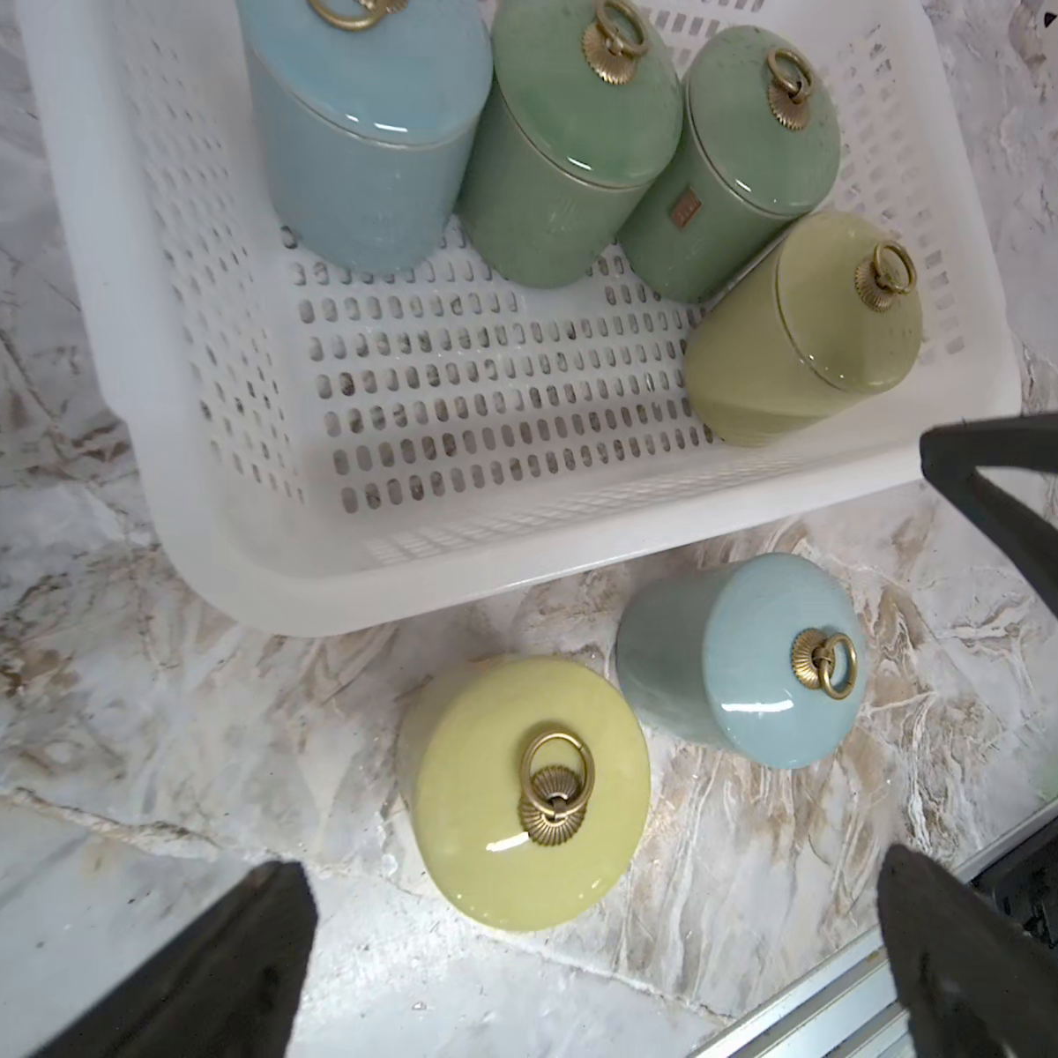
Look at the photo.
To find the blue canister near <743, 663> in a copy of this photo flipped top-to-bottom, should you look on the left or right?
right
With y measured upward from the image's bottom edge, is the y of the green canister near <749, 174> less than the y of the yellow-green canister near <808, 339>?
no
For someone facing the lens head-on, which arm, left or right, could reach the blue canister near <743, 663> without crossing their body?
left
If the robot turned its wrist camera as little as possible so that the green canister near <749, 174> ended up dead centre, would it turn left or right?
right
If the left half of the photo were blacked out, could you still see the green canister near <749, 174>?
yes
